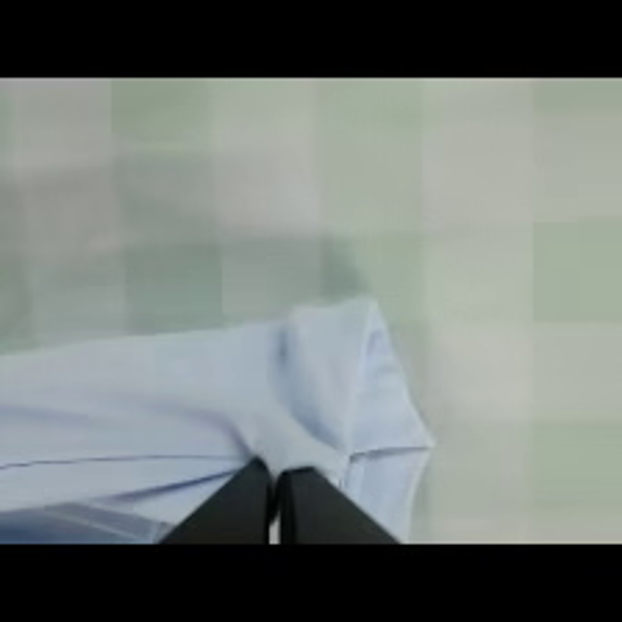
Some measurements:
i need the depth for point column 101, row 162
(in m)
0.255 m

Give me the depth of point column 390, row 295. (in m)
0.256 m

So is point column 292, row 284 further from the camera than 0.2 m, would you say? (yes/no)
Yes

Can you tell if point column 34, row 342 is more than 0.1 m away from the camera? (yes/no)
Yes

Out of point column 448, row 173 and point column 317, row 512, which one is the farther away?
Point column 448, row 173

Let me know the depth of point column 59, row 131. (in m)
0.254 m

